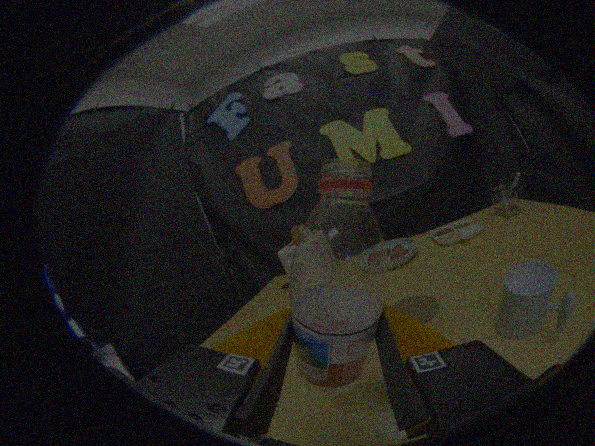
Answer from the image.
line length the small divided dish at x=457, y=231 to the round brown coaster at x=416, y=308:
15.0 inches
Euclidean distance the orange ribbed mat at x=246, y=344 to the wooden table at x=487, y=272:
17.4 inches
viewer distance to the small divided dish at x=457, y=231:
19.4 inches
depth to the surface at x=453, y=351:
2.0 inches
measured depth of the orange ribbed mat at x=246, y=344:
3.6 inches
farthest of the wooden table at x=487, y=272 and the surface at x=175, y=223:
the surface at x=175, y=223
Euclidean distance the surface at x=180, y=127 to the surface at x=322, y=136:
39.2 inches
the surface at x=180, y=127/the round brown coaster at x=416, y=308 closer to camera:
the round brown coaster at x=416, y=308
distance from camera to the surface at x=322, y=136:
33.9 inches
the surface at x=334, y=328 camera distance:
3.7 inches
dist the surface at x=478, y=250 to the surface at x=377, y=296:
18.6 inches
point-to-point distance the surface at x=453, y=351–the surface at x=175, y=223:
43.0 inches
